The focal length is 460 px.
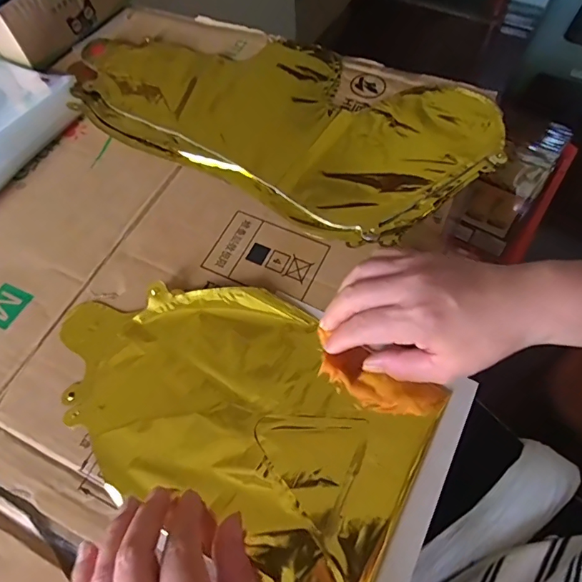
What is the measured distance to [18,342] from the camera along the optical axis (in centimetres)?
35.5

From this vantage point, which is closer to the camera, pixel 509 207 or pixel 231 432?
pixel 231 432

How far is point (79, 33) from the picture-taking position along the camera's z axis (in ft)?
1.797

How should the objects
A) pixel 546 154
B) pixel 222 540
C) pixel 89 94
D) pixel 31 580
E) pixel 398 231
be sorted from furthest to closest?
pixel 546 154, pixel 89 94, pixel 398 231, pixel 31 580, pixel 222 540

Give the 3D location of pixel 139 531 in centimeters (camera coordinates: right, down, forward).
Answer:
(-7.9, 12.4, 23.7)

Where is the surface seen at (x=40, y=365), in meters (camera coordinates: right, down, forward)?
(-0.189, 0.056, 0.346)

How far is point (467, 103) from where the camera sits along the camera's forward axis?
18.19 inches

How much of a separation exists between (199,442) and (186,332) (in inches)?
3.34

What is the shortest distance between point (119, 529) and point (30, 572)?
0.274 feet

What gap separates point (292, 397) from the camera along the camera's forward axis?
32.5 cm

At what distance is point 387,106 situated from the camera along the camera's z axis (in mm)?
466

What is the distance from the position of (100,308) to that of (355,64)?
0.376m

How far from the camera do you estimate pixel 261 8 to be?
1364 mm

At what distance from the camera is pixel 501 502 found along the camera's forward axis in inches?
14.91

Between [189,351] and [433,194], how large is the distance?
0.836ft

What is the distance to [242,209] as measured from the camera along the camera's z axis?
1.344 feet

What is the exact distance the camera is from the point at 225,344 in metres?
0.345

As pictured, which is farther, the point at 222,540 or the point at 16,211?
the point at 16,211

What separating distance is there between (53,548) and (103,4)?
1.915ft

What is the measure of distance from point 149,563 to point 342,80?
0.467 metres

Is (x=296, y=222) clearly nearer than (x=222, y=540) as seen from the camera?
No

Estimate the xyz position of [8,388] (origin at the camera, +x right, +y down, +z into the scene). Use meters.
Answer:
(-0.208, 0.072, 0.337)

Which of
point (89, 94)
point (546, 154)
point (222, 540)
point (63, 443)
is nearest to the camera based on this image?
point (222, 540)
